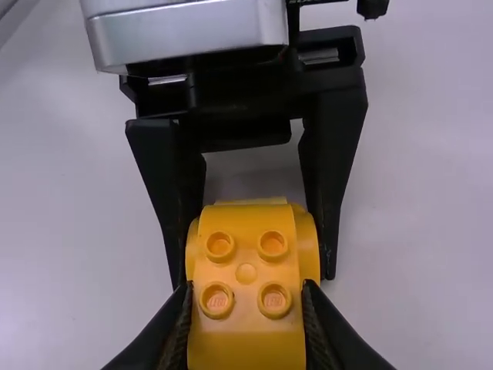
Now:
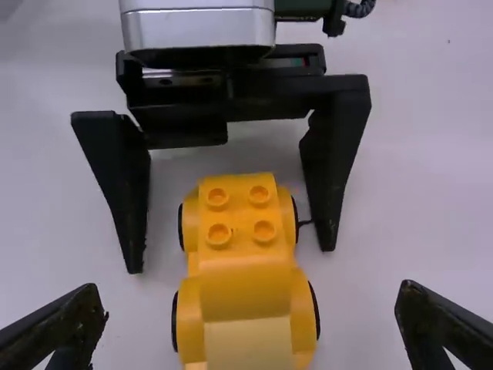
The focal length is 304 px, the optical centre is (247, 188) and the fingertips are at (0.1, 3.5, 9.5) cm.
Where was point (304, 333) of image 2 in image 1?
out of view
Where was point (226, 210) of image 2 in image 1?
[229, 262]
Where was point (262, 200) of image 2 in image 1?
[275, 252]
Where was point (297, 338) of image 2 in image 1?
out of view
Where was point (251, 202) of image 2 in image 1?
[262, 254]
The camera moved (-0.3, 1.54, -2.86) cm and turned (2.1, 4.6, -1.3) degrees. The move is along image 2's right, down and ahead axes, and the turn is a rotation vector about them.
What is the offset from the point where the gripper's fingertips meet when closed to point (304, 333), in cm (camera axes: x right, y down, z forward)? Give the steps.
Same point in image 1: out of view, so can't triangulate
Depth: about 10.6 cm
Right of the camera = (x - centre x) * depth / focal length = (304 - 247) * 10.6 / 304 = 2.0 cm
Down from the camera = (y - centre y) * depth / focal length = (333 - 188) * 10.6 / 304 = 5.1 cm
Offset = (right, down, depth) - fingertips = (2.0, 5.1, 10.6) - (0.1, 3.5, 9.5) = (1.9, 1.6, 1.1) cm
Would closing now pinch that exact spot? no
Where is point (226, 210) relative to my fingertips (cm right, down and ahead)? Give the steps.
Same point in image 1: (229, 262)
Lens distortion: small
With the camera's turn undone = (229, 262) rotated by (-2.1, -4.6, 1.3) degrees = (202, 274)
Shift in y = 274 - 210 = 64 px
Pixels from centre = 274 - 188 = 86 px
Depth = (focal length * move down - pixels from centre * move ahead) / shift = (304 * 1.54 - 86 * (-2.86)) / 64 = (468.16 - (-245.96)) / 64 = 714.12 / 64 = 11.2 cm
Right of the camera = (x - centre x) * depth / focal length = (226 - 247) * 11.2 / 304 = -0.8 cm
Down from the camera = (y - centre y) * depth / focal length = (210 - 188) * 11.2 / 304 = 0.8 cm
Offset = (right, down, depth) - fingertips = (-0.8, 0.8, 11.2) - (0.1, 3.5, 9.5) = (-0.9, -2.7, 1.7) cm
Would closing now pinch that exact spot? no
